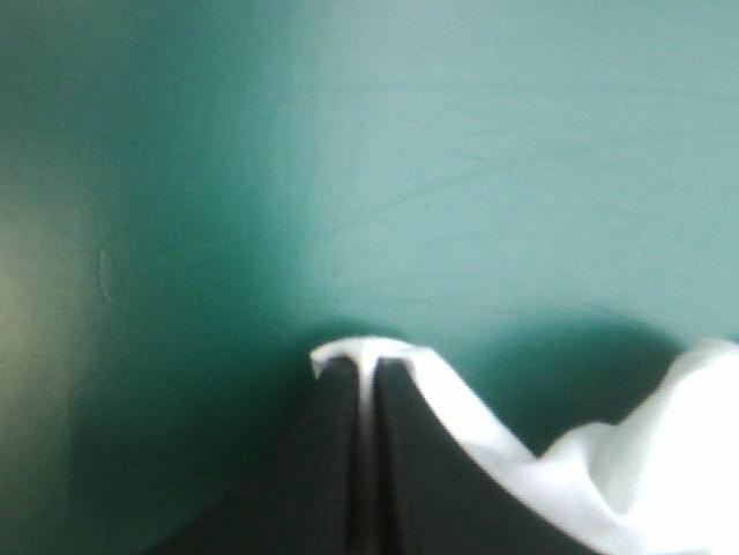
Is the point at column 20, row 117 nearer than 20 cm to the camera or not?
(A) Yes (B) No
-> A
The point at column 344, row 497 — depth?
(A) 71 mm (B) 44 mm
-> A
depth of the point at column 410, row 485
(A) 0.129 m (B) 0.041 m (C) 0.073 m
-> C
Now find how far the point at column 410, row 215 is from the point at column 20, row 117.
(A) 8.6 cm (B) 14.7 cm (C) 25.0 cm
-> A
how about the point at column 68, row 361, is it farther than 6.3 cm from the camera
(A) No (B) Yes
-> B
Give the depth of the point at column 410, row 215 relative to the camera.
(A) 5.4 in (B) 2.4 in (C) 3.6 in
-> A
